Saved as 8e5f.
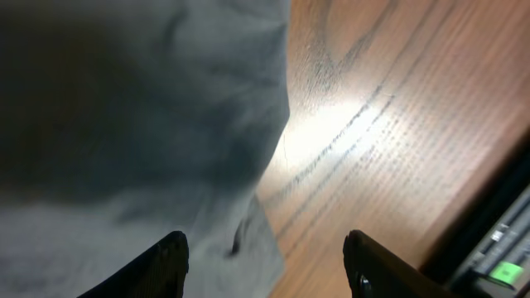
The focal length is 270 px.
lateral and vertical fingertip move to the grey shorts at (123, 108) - 6.9 cm left / 3.3 cm up.
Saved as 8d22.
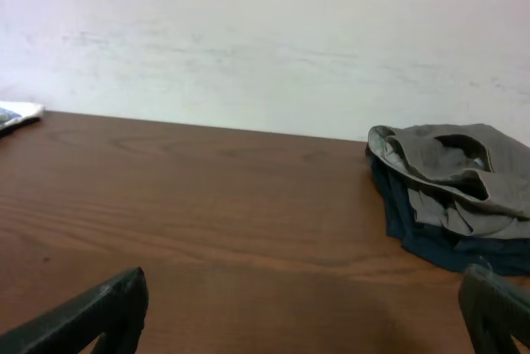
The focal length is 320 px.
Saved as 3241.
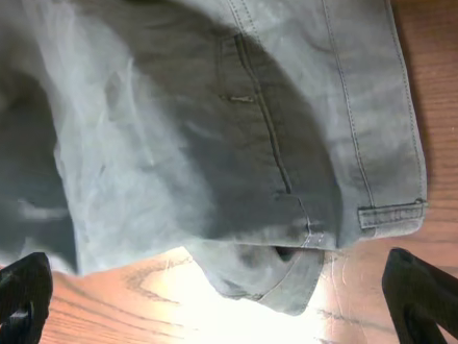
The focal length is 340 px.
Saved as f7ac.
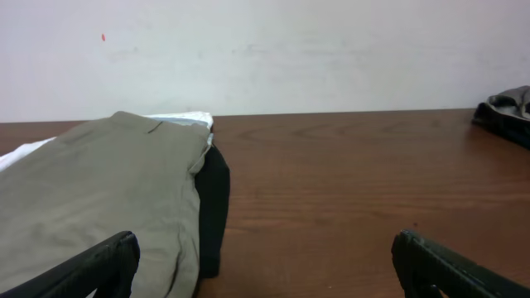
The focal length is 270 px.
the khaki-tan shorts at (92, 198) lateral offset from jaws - 21.5 cm left.
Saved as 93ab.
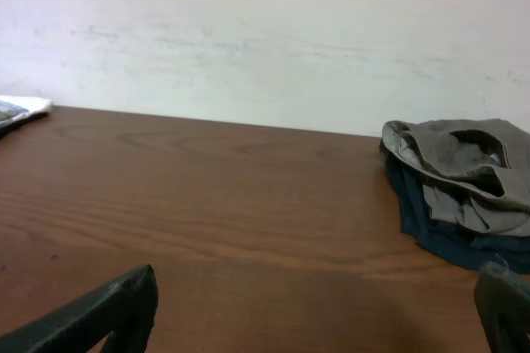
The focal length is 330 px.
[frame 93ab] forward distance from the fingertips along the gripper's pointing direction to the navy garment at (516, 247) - 20.8 cm.
